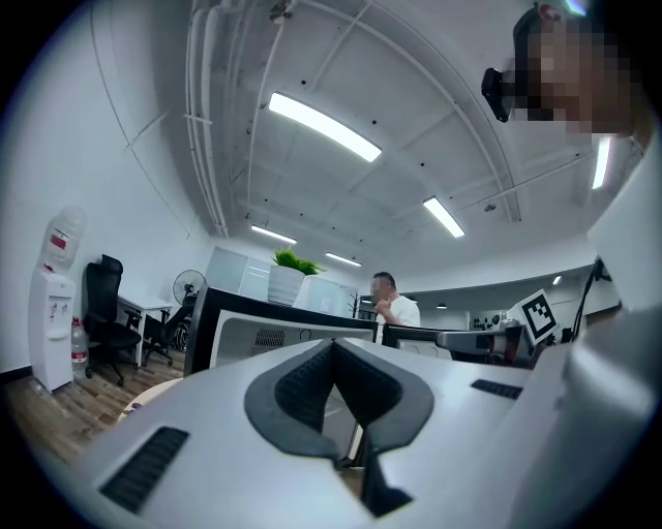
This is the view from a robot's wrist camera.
### Give me the depth of the surface at <241, 165>.
2.90 metres

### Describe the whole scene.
This is a wide fisheye view of a bright white office with long ceiling lights and a wood-look floor. A water dispenser, black office chairs, a white table and a fan are on the left, while a potted green plant and a person in a white shirt are beyond the monitors in the middle. Another person, with a blurred face, leans in at the upper right, and a grey gripper fills the foreground.

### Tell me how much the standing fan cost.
The photo doesn't show what the fan cost, so I can't tell.

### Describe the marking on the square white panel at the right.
It has a black-and-white blocky square pattern, like a fiducial marker.

### Depth to the point at <260, 330>, please.
0.39 metres

### what depth is the surface at <453, 198> at
2.72 metres

### what is distance of the surface at <302, 190> to the camera
3.63 metres

